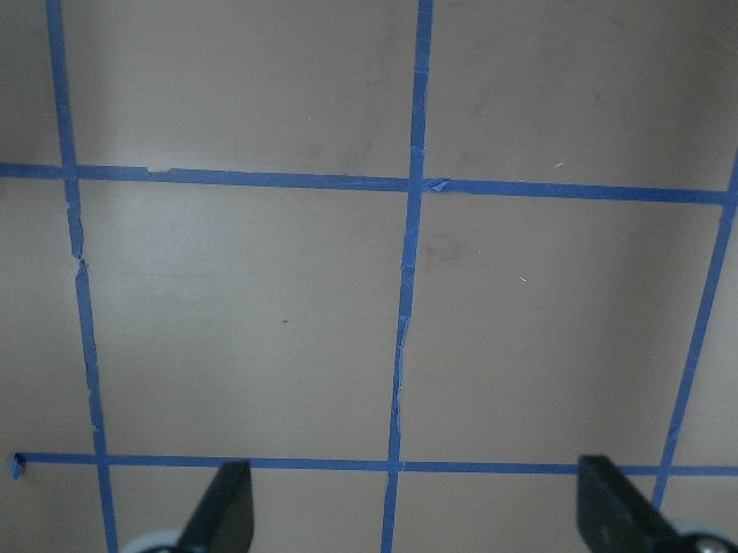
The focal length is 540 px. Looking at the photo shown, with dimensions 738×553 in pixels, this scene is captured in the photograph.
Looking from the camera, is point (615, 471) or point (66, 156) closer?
point (615, 471)

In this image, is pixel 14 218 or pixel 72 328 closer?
pixel 14 218

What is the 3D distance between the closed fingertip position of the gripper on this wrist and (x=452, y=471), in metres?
0.321

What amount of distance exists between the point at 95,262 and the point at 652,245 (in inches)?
16.33

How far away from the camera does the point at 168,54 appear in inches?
13.91

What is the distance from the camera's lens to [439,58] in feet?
1.178

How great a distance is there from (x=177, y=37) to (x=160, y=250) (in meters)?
0.146

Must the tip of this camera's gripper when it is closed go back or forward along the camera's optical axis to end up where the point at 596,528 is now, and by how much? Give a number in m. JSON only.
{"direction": "back", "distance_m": 0.029}

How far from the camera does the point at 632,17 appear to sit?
0.355 metres

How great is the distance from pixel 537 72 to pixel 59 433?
46.0cm

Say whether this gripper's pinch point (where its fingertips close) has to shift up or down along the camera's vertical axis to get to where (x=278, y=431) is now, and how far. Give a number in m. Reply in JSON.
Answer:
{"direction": "down", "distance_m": 0.068}

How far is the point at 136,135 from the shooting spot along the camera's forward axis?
368mm

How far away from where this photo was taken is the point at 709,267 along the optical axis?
40.9 cm

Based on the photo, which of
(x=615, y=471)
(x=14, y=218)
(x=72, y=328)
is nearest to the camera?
(x=615, y=471)

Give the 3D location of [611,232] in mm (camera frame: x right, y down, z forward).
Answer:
(180, -35, 398)

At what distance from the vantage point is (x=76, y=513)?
1.504 feet

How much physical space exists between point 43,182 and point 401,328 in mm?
279

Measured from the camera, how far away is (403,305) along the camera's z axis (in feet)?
1.348

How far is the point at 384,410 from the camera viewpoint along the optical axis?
0.438 meters

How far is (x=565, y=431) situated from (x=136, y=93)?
0.418m

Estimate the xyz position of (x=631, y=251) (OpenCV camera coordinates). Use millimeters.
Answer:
(197, -20, 403)

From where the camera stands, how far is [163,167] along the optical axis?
375 millimetres

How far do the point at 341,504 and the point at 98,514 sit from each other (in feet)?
0.688

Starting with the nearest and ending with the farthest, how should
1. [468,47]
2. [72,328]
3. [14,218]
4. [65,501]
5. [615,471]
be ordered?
1. [615,471]
2. [468,47]
3. [14,218]
4. [72,328]
5. [65,501]

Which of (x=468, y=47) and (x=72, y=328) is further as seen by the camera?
(x=72, y=328)

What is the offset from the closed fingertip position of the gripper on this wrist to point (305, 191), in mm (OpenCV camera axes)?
(-59, -120, 222)

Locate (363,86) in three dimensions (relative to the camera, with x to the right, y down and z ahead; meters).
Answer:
(-0.005, -0.130, 0.363)
